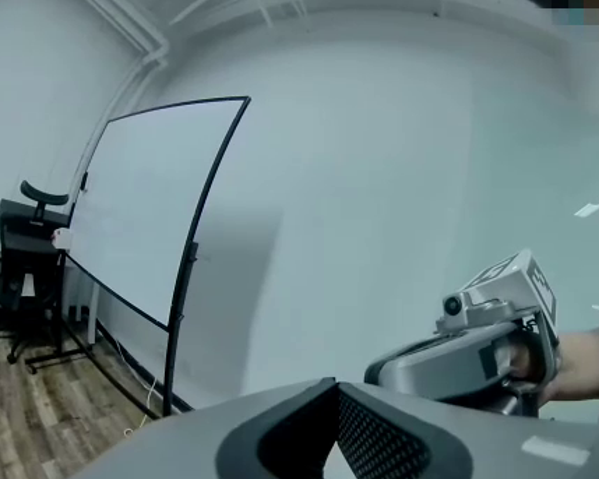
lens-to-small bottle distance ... not in frame
whiteboard pixel ... column 145, row 212
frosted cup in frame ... no
